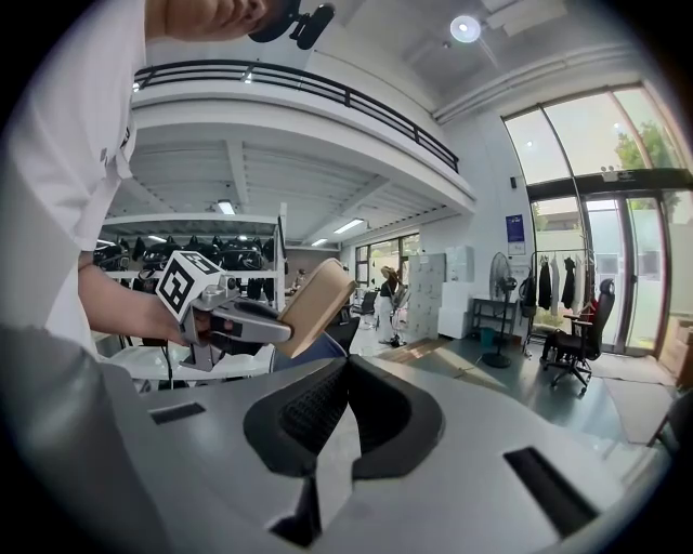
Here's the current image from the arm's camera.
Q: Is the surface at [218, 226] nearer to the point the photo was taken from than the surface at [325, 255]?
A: yes
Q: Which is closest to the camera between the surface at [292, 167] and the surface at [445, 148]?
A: the surface at [292, 167]
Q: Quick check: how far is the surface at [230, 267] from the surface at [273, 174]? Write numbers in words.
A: one hundred seventy-eight centimetres
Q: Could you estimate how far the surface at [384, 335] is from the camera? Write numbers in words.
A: three hundred twenty-one centimetres
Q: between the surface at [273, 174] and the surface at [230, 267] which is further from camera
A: the surface at [273, 174]
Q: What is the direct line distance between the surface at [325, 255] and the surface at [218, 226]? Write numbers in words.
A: four hundred nineteen centimetres
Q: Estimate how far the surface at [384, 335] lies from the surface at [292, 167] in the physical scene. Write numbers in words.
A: three hundred thirty-eight centimetres
